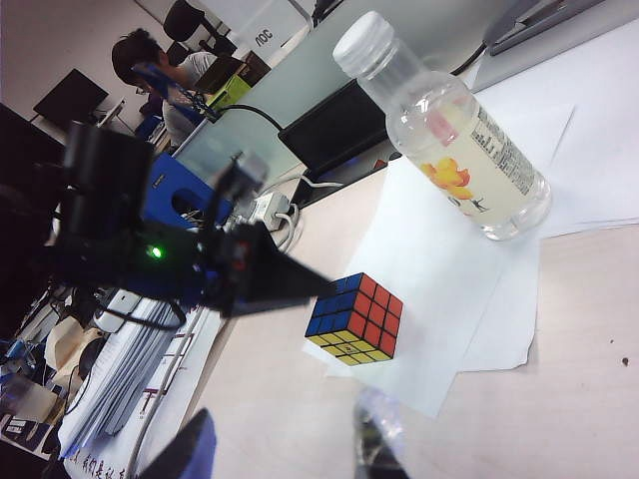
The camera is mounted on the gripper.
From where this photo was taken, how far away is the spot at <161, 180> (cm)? Roughly 94.7 centimetres
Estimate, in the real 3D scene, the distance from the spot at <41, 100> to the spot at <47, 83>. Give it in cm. Roughly 17.9 centimetres
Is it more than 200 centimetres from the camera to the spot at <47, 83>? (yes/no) Yes
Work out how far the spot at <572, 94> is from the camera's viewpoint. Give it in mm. Roughly 418 millimetres
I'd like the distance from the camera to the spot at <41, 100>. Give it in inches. Roughly 160.0 inches
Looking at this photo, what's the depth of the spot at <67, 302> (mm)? Roughly 1591 millimetres
